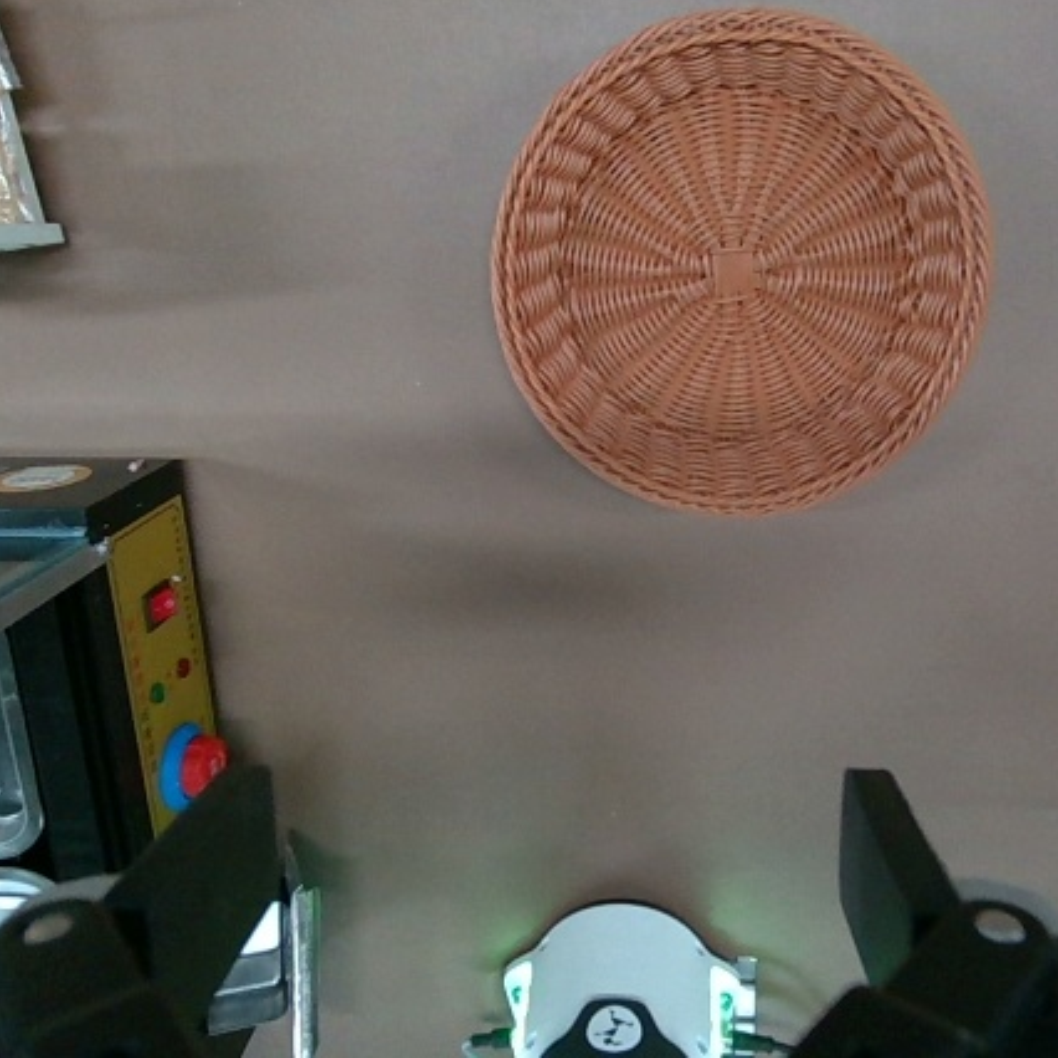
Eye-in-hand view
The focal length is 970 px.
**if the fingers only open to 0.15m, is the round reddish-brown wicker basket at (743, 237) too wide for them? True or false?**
True.

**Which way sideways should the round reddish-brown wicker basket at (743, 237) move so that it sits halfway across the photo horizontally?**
Left.

